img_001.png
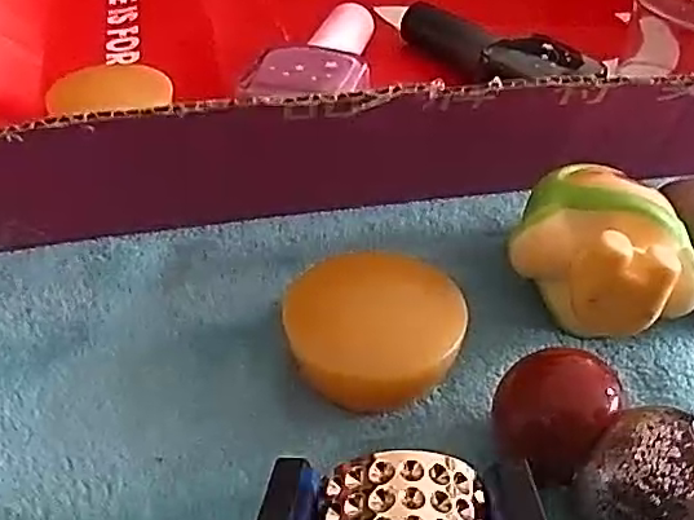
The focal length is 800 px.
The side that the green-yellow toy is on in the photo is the right.
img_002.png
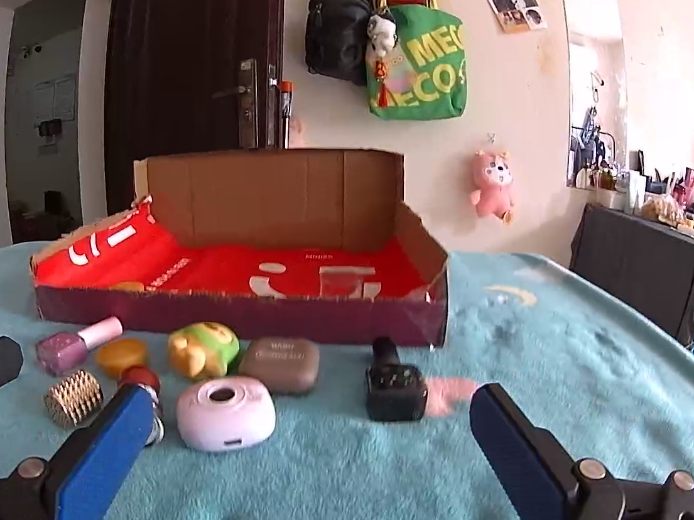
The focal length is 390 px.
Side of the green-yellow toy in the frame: left.
